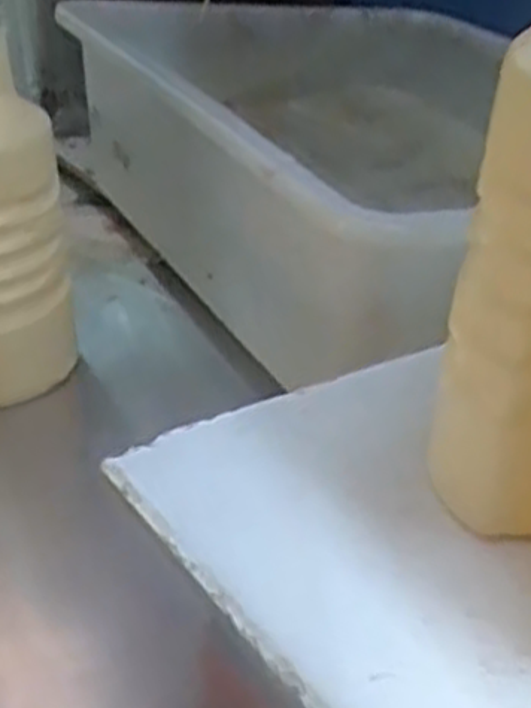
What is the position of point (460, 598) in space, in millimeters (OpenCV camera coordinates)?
(69, 88, 383)

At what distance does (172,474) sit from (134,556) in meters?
0.16

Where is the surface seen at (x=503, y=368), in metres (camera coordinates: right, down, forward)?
(0.084, 0.006, 0.383)

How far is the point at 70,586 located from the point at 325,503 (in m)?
0.20

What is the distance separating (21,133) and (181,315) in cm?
24.5

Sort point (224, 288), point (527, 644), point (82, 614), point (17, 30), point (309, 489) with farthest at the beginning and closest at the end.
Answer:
point (17, 30) > point (224, 288) > point (82, 614) > point (309, 489) > point (527, 644)

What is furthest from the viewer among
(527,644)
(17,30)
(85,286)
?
(17,30)

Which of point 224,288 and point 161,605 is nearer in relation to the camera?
point 161,605

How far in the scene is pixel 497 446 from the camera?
0.39 metres

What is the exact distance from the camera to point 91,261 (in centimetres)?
84.7

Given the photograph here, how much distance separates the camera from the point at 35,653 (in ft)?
1.70

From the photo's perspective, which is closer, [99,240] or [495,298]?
[495,298]

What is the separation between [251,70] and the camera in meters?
0.95

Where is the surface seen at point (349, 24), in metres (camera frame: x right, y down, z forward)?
(0.072, -0.285, 0.940)

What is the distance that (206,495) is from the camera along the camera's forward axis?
436 millimetres

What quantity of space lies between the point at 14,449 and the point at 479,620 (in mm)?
389

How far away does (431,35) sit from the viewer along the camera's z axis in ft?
3.19

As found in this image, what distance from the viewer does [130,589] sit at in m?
0.57

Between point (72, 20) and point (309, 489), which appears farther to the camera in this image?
point (72, 20)

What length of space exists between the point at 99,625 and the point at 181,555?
17.0 centimetres

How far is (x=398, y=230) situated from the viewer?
52.8cm

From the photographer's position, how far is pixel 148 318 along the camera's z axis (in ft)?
2.62
